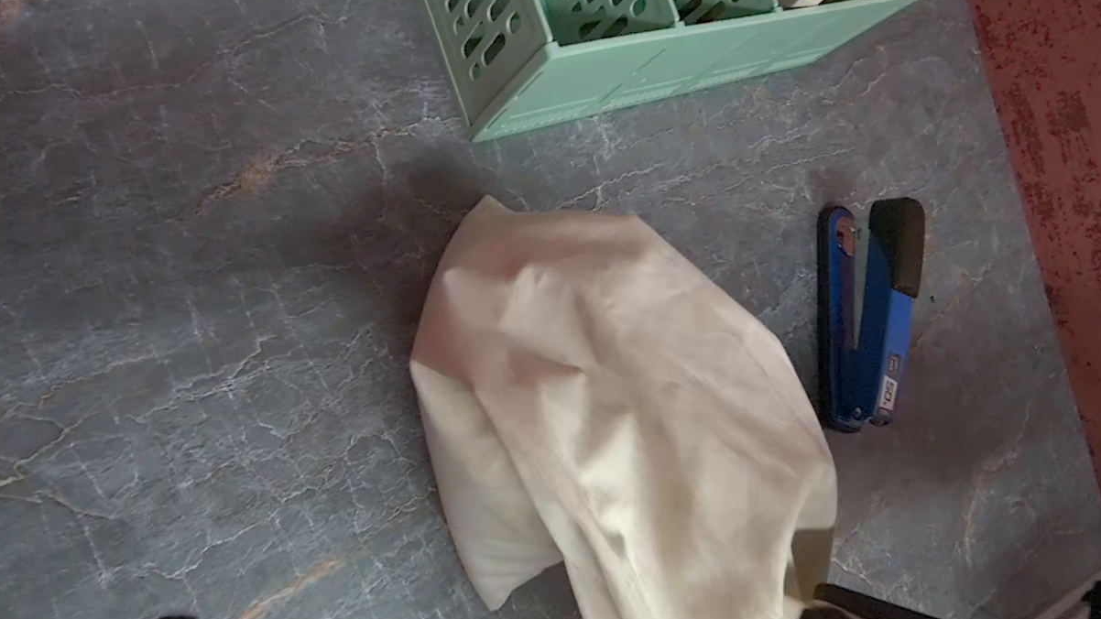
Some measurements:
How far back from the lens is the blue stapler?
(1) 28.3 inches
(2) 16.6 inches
(2) 16.6 inches
